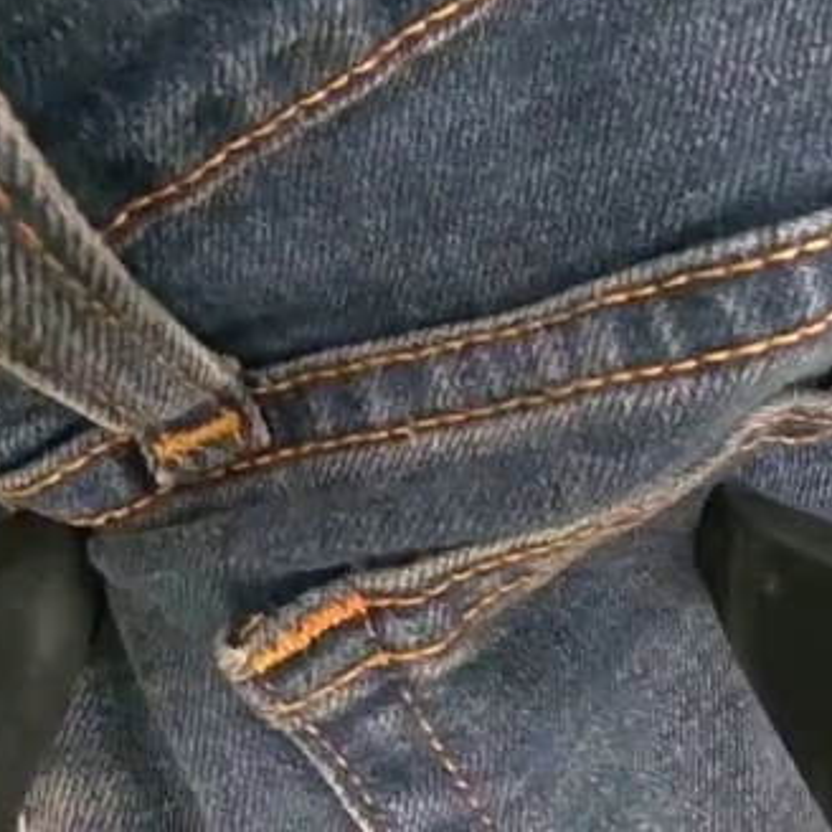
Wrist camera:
Depth to the jeans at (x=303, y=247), please.
a) 1.8 centimetres
b) 7.4 centimetres
c) 3.6 centimetres
d) 15.1 centimetres
b)
What translation, sideways and vertical only, points the jaws at the jeans?
a) 1.1 centimetres left, 4.1 centimetres up
b) 1.1 centimetres left, 4.1 centimetres down
a)
